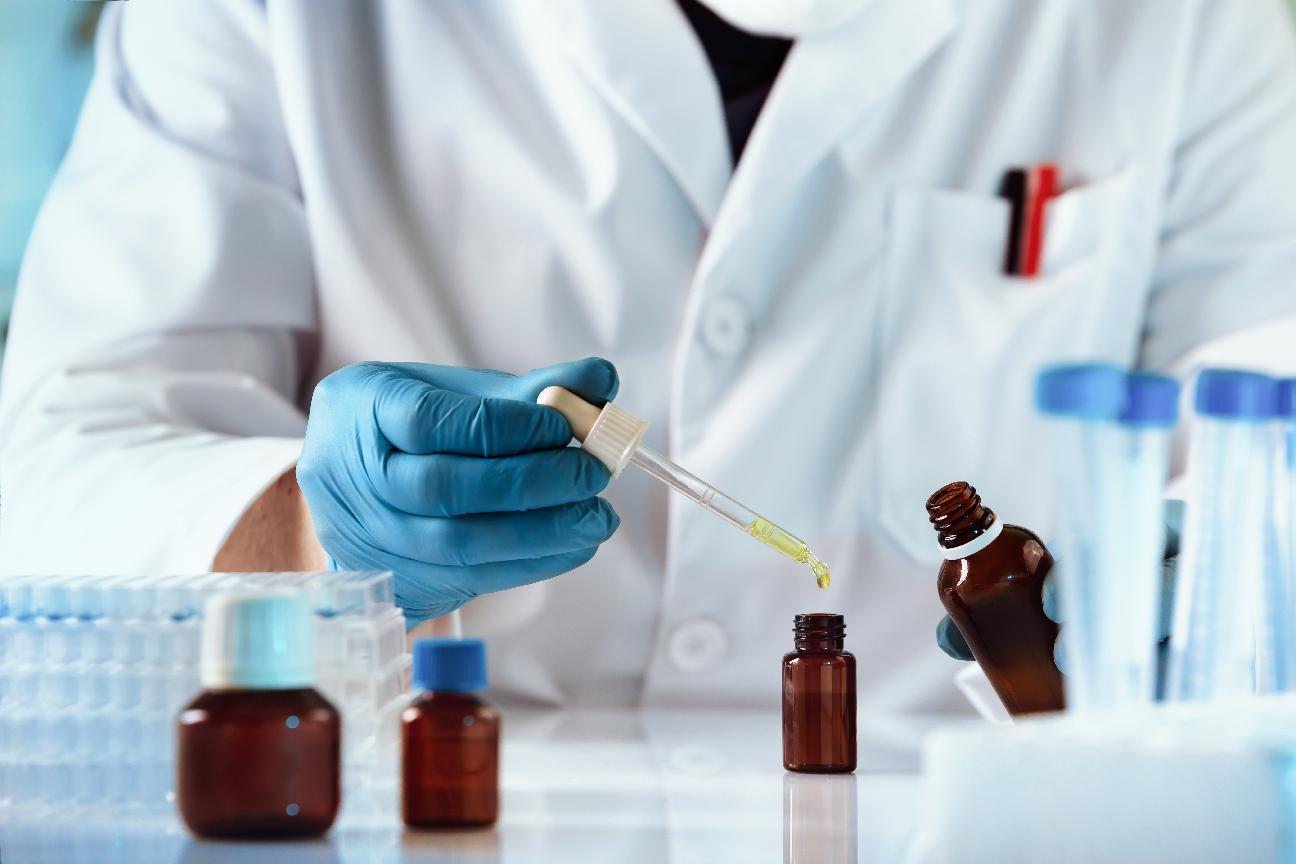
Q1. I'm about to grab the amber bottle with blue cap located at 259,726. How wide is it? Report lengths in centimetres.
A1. 4.5

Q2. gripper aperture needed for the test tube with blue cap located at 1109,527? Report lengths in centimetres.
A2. 2.8

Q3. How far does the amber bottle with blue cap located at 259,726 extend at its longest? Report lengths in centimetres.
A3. 6.9

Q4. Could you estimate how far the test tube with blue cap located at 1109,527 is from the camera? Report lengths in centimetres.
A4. 42.7

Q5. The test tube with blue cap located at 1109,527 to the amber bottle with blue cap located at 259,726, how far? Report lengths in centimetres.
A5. 24.2

